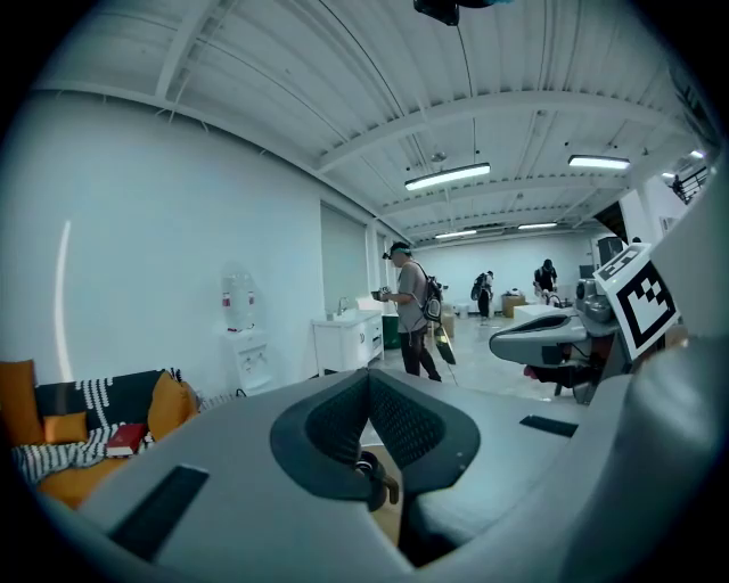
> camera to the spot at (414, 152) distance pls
Roughly 1.962 meters from the viewpoint.
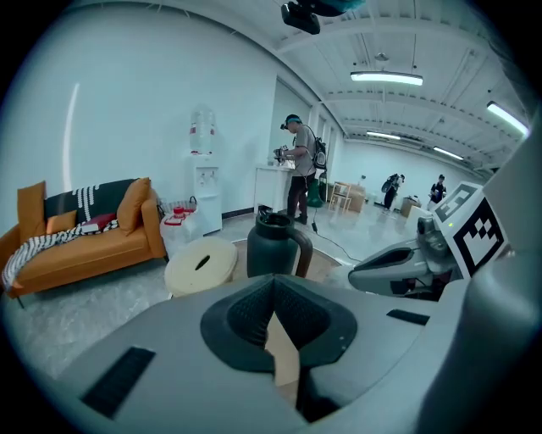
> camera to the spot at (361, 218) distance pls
Roughly 2.705 meters from the viewpoint.
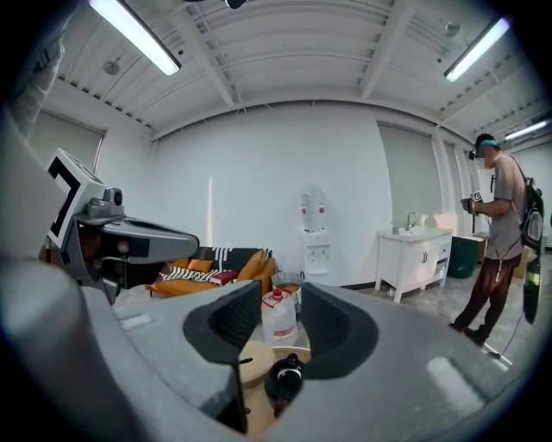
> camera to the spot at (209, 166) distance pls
Roughly 1.794 meters from the viewpoint.
